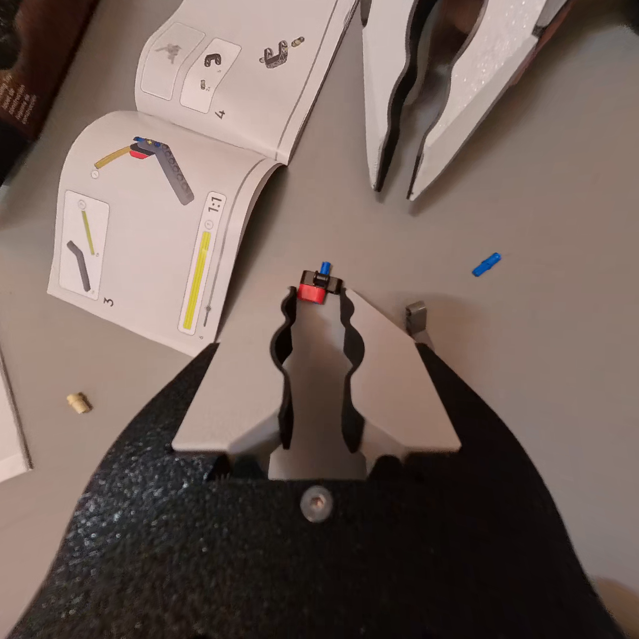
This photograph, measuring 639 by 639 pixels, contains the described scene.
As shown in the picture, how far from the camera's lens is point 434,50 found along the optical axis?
0.557 ft

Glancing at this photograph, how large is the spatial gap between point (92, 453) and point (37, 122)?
0.206m

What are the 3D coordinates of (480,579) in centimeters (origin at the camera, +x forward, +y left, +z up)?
(4.1, -2.5, -4.0)

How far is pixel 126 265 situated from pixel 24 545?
15.9 cm

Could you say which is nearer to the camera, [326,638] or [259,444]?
[326,638]

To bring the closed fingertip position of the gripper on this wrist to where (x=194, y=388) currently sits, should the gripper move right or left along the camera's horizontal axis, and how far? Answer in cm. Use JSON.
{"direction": "left", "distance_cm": 3.6}

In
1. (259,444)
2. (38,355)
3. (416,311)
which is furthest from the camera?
(38,355)

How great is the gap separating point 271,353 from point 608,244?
0.198 meters

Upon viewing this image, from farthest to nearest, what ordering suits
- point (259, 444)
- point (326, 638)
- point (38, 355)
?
point (38, 355) → point (259, 444) → point (326, 638)

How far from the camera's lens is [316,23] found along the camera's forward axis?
6.84 inches

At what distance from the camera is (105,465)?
60 mm

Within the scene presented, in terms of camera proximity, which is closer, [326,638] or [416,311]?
[326,638]

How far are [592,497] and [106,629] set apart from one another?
0.203m

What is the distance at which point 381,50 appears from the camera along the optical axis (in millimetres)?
115

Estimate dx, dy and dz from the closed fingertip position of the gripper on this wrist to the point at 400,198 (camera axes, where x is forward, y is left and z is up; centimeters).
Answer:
(0.8, -4.9, 5.8)

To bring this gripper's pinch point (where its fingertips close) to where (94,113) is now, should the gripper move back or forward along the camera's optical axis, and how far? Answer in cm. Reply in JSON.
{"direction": "forward", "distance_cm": 2.1}

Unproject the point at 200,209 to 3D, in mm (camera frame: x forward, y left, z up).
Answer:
(139, 62, 57)

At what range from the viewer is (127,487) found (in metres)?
0.056

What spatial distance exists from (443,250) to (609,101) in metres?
0.139

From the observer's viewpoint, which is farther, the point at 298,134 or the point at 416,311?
the point at 298,134

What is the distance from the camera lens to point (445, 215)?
15.8 cm

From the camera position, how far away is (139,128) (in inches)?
5.94

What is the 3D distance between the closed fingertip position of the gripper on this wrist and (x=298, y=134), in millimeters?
101

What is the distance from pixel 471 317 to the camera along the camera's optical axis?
5.93 inches

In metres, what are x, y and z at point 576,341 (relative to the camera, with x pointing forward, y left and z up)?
(0.147, -0.141, -0.012)

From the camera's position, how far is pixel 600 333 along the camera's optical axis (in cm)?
14.7

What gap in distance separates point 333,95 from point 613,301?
8.03 inches
